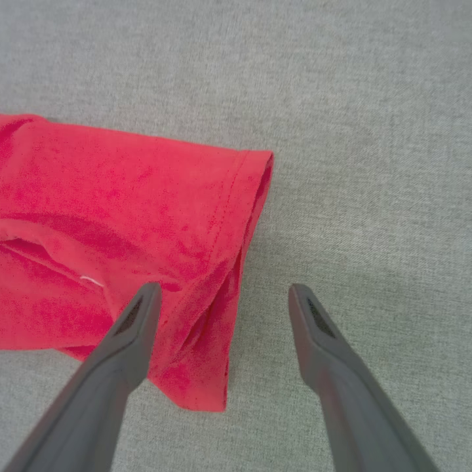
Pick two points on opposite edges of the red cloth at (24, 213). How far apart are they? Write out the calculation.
Real size: about 13.0 cm
Edge pixels: (4, 349), (39, 117)
Apparent size = sqrt((39 - 4)^2 + (349 - 117)^2) = 235 px
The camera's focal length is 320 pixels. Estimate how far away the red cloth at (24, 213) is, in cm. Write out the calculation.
Distance = focal length * real size / apparent size = 320 * 13.0 / 235 = 17.7 cm
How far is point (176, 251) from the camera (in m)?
0.162
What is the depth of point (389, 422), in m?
0.062
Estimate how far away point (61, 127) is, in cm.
18.2
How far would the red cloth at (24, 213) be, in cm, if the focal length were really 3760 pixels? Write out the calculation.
Distance = focal length * real size / apparent size = 3760 * 13.0 / 235 = 208.0 cm
